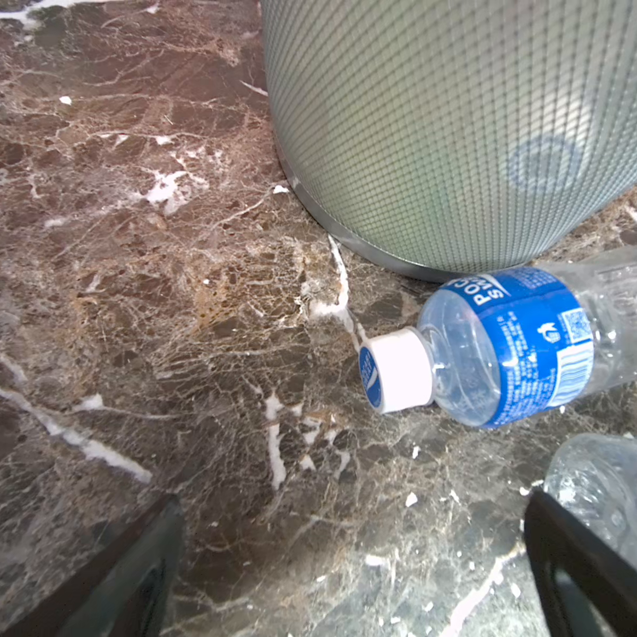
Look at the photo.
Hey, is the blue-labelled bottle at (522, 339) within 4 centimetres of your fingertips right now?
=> no
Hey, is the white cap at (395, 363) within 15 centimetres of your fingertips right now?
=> yes
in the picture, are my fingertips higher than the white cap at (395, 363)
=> no
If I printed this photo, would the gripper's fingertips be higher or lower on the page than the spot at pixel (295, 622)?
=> higher
